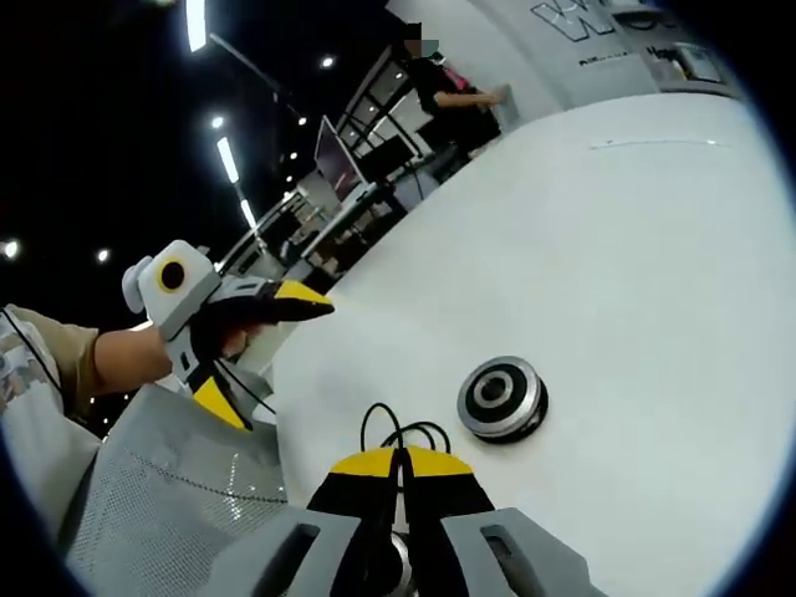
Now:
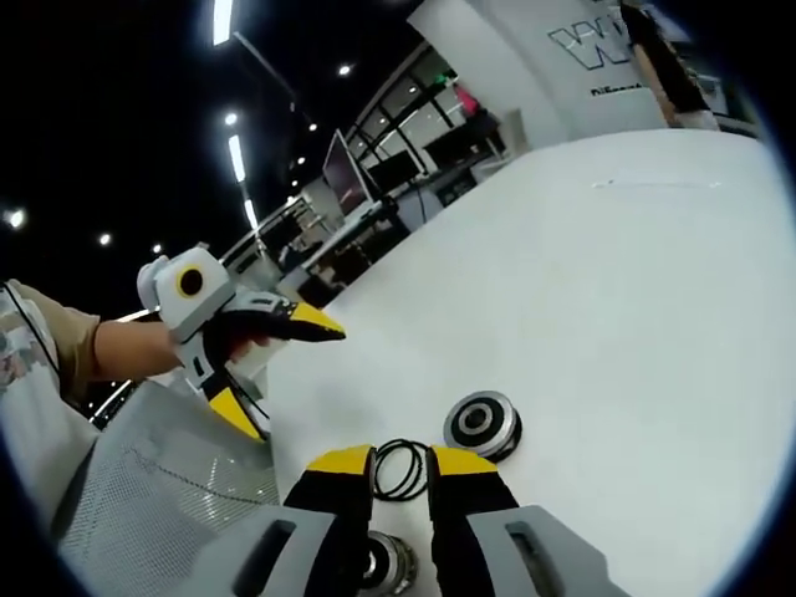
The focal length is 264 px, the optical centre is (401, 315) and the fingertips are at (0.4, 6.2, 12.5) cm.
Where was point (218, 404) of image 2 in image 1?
[202, 397]
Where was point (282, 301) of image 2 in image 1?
[267, 282]
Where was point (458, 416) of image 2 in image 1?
[473, 386]
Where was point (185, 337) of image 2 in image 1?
[173, 334]
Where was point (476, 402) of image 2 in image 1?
[494, 370]
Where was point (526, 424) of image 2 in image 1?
[551, 394]
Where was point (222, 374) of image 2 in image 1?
[209, 367]
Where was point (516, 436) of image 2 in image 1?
[542, 407]
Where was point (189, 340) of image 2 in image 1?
[177, 336]
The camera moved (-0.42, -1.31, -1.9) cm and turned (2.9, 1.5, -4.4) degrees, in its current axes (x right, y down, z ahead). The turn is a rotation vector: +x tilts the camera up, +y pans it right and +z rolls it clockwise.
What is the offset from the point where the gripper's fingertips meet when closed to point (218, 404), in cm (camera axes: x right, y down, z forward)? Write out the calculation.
Match in image 1: (202, 397)
Lens distortion: too large to triangulate
Estimated depth ≈ 14.8 cm
Right of the camera ≈ -13.1 cm
Down from the camera ≈ 6.4 cm
From the fingertips = (right, down, depth) − fingertips = (-13.1, 6.4, 14.8) − (0.4, 6.2, 12.5) = (-13.5, 0.2, 2.3) cm
Between the fingers? no
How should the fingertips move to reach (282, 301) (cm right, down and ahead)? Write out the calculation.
Match in image 1: (267, 282)
Lens distortion: too large to triangulate
Estimated depth ≈ 20.8 cm
Right of the camera ≈ -10.0 cm
Down from the camera ≈ -1.2 cm
From the fingertips = (right, down, depth) − fingertips = (-10.0, -1.2, 20.8) − (0.4, 6.2, 12.5) = (-10.4, -7.4, 8.3) cm
Between the fingers? no
